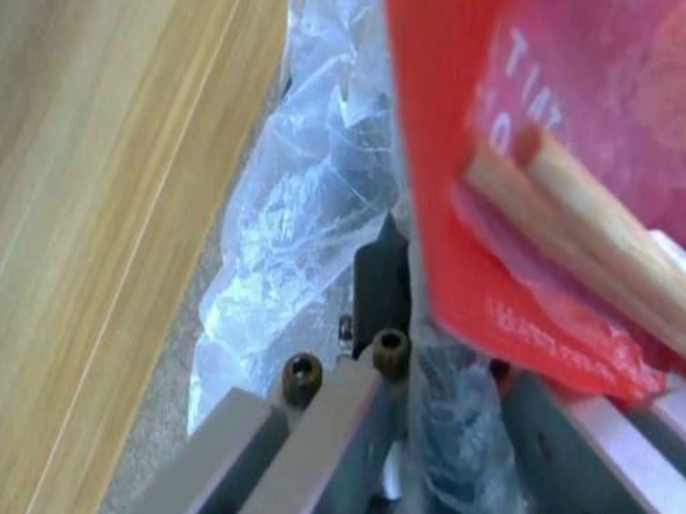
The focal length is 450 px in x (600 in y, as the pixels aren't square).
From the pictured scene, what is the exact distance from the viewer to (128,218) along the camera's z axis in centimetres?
39.1

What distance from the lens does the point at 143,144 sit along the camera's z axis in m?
0.395

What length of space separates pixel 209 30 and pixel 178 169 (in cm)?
9.7

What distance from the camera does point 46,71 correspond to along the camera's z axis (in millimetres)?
426

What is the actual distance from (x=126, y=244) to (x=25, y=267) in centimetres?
9.6

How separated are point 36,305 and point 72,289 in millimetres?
36

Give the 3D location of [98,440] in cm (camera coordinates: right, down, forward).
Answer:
(-22.6, 12.8, 42.9)

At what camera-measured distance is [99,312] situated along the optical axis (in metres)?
0.387

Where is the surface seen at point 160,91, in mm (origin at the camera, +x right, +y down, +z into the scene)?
(-161, -110, 399)

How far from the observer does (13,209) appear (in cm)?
41.5

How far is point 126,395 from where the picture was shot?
17.44 inches

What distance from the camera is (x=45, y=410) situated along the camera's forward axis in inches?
15.22

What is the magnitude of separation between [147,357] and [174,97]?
0.640ft

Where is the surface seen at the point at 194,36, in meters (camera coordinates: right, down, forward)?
(-0.131, -0.147, 0.399)

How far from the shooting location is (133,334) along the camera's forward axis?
42.3 centimetres

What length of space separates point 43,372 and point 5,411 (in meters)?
0.041

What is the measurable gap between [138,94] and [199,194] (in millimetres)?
84

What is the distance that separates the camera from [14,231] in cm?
41.2
